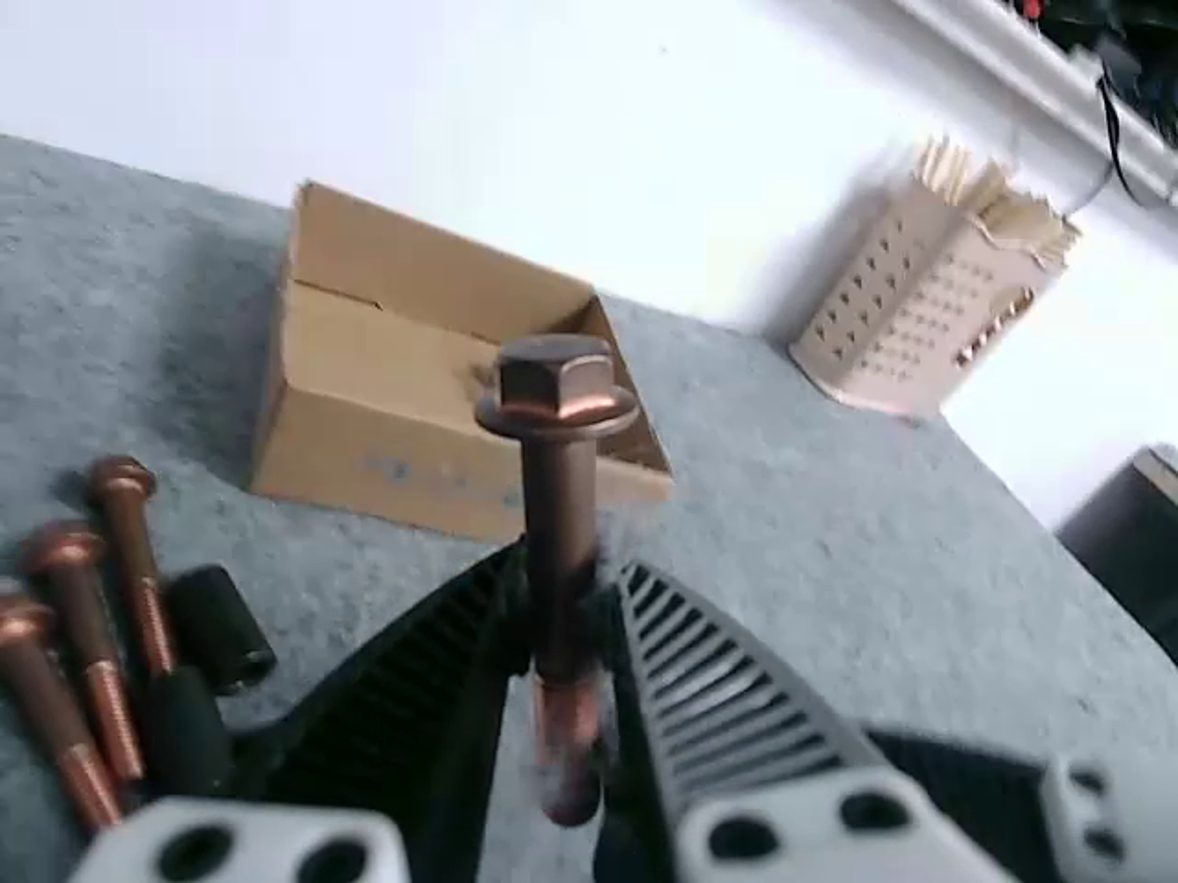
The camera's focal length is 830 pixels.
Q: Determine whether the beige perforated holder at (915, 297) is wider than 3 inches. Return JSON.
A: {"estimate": true}
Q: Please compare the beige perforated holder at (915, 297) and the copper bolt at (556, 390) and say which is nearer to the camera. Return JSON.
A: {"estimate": "copper bolt"}
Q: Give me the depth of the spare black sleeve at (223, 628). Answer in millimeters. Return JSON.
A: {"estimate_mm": 221}
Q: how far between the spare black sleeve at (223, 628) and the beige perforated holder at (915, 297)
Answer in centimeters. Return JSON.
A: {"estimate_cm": 45.9}
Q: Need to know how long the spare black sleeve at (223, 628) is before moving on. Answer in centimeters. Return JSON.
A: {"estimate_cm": 3.6}
